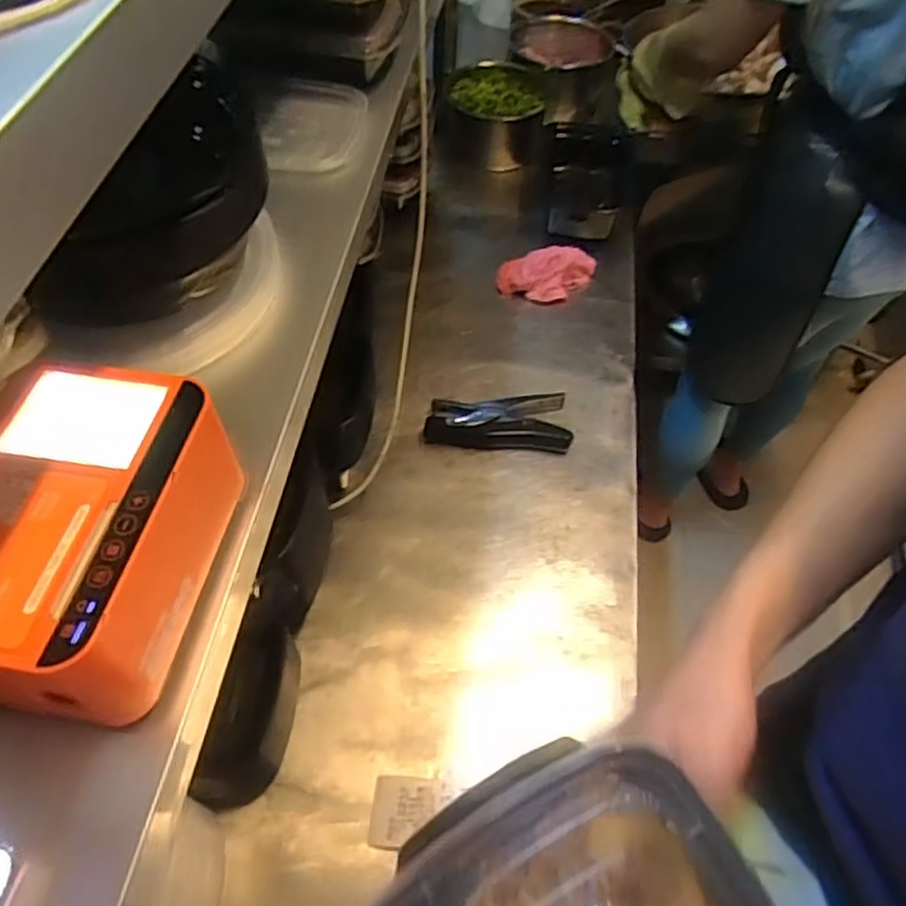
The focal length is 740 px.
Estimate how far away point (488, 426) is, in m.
0.848
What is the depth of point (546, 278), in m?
0.988
